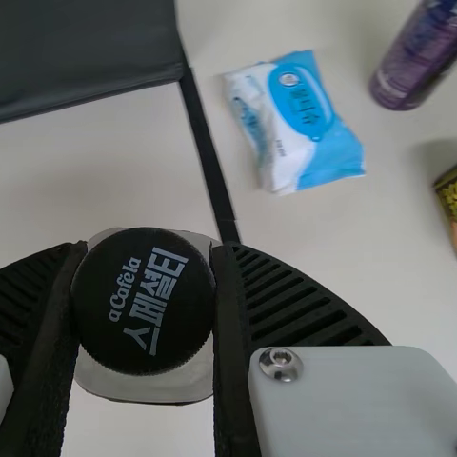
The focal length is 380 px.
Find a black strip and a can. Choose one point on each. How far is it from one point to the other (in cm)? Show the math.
Black strip: pixel (209, 162), depth ≈ 36.7 cm
Can: pixel (443, 28), depth ≈ 28.3 cm
Difference in the image plane ≈ 19.2 cm
Depth difference = 36.7 - 28.3 = 8.4 cm
Distance = √(difference in the image plane² + depth difference²) = √(19.2² + 8.4²) = 21.0 cm
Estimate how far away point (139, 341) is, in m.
0.091
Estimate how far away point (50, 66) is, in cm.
34.9
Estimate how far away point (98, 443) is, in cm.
29.8
